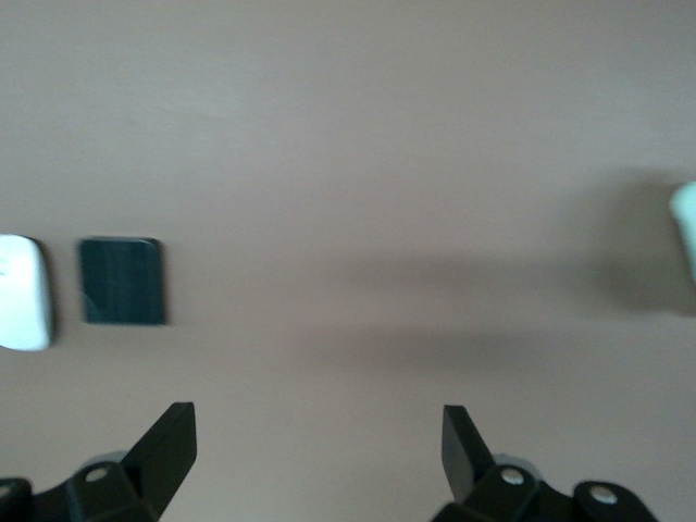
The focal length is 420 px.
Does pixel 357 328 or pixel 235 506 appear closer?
pixel 357 328

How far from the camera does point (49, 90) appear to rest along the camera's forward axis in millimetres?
378

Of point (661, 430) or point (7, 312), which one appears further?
point (661, 430)

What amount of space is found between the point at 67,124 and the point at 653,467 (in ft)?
2.190

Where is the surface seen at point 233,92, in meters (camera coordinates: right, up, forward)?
(-0.105, 0.152, 0.375)

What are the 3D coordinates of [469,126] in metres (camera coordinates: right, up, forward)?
(0.106, 0.122, 0.376)

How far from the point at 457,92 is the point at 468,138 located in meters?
0.041

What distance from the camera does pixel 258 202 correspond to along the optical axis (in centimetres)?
39.3

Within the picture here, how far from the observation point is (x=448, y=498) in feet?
1.455

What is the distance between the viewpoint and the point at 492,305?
405 millimetres

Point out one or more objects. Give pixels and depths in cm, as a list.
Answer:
- phone (121, 281): 39.1 cm
- mouse (22, 291): 38.8 cm

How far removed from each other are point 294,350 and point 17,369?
0.941ft

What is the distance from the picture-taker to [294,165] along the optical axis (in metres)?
0.386

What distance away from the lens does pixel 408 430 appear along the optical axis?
43.1cm

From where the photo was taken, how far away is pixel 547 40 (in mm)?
362

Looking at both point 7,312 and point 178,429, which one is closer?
point 178,429

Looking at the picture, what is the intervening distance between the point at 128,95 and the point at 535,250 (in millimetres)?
401

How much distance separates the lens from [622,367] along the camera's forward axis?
0.413m
